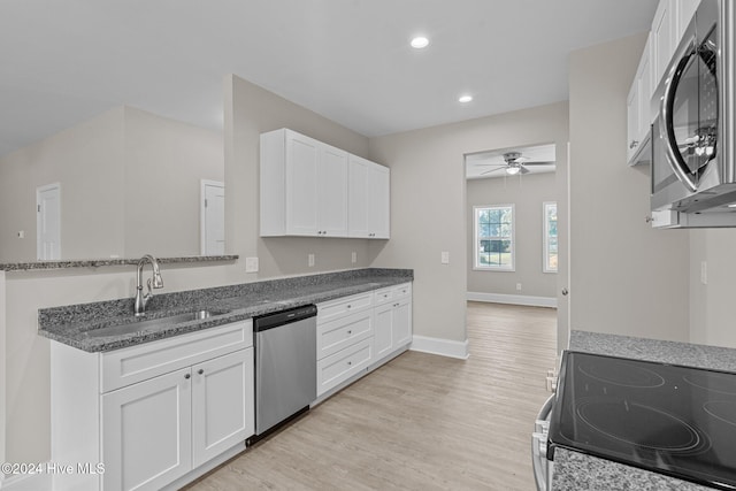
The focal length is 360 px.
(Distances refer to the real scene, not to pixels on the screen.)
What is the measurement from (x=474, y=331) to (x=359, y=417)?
3.11 m

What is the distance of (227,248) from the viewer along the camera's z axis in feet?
9.73

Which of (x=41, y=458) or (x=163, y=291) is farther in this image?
(x=163, y=291)

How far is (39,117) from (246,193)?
300 cm

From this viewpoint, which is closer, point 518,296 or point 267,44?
point 267,44

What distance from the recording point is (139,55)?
2672 millimetres

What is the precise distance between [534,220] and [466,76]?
515 cm

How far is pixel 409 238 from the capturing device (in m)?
4.44

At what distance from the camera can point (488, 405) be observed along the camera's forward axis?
2906 millimetres

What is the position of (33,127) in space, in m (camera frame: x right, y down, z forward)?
(-4.02, -1.43, 4.30)

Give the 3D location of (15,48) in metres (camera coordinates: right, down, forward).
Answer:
(-2.54, -1.41, 2.57)

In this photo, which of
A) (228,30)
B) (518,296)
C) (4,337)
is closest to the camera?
(4,337)

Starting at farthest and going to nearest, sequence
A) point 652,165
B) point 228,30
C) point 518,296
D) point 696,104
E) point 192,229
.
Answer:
point 518,296
point 192,229
point 228,30
point 652,165
point 696,104

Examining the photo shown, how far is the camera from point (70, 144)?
4.30 meters

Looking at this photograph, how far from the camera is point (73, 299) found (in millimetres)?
1973

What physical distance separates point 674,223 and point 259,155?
2.84 m

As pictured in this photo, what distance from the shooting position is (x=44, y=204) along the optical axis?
4.71 meters

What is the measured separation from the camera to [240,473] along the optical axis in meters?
2.06

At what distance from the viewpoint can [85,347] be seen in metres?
1.55

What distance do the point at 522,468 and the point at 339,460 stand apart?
1080 mm

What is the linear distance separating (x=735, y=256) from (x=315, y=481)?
233cm

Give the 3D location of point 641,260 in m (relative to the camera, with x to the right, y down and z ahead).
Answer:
(1.80, 0.10, 2.35)
